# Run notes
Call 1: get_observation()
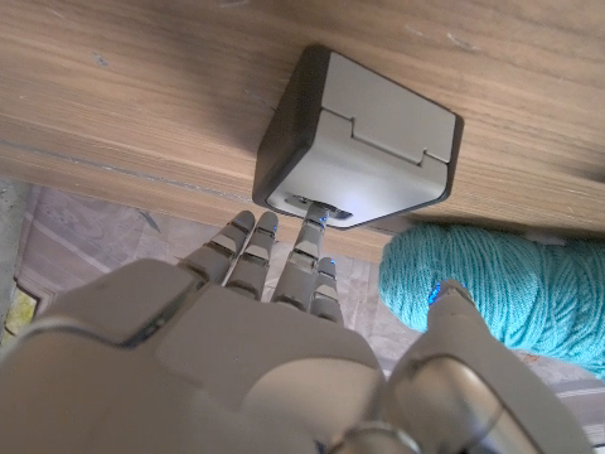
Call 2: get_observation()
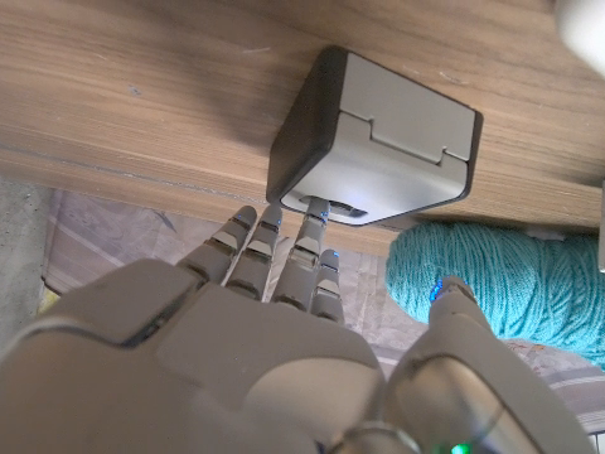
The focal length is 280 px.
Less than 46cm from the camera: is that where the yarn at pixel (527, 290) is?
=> yes
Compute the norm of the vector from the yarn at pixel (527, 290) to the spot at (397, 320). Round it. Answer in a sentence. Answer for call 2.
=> From the yarn at pixel (527, 290) to the spot at (397, 320) it is 39cm.
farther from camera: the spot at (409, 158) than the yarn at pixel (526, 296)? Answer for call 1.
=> no
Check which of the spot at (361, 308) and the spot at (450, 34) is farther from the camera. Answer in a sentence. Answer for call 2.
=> In terms of distance to the camera, between the spot at (361, 308) and the spot at (450, 34) the larger belongs to the spot at (361, 308).
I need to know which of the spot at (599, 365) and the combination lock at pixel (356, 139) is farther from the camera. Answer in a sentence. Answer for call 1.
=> Measured from the camera, the farther of the spot at (599, 365) and the combination lock at pixel (356, 139) is the spot at (599, 365).
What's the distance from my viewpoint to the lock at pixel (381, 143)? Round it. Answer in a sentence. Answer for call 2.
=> The depth of the lock at pixel (381, 143) is 12cm.
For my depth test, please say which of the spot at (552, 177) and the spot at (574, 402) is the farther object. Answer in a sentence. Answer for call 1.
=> Comparing the spot at (574, 402) and the spot at (552, 177), the more distant object is the spot at (574, 402).
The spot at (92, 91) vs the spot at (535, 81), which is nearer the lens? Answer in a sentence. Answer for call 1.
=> Of the spot at (92, 91) and the spot at (535, 81), nearest the camera position is the spot at (535, 81).
